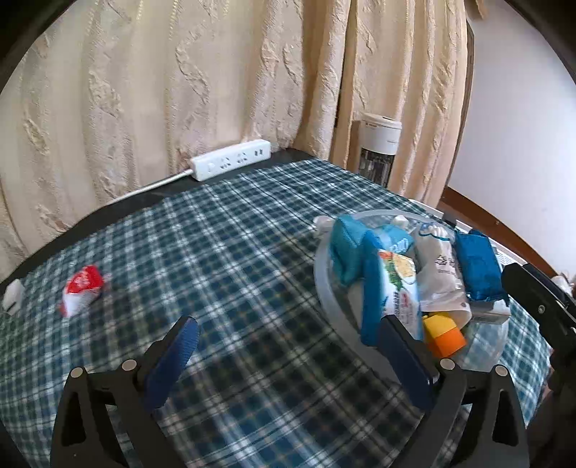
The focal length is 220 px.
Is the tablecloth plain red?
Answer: No, it's a dark blue and white check.
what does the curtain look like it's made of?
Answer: some kind of fabric
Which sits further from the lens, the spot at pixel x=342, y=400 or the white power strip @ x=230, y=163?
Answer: The white power strip @ x=230, y=163
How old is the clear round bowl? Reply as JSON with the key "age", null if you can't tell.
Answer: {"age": null}
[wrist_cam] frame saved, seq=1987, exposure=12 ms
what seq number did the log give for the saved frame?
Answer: 1987
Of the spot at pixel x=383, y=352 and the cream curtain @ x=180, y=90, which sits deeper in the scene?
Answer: The cream curtain @ x=180, y=90
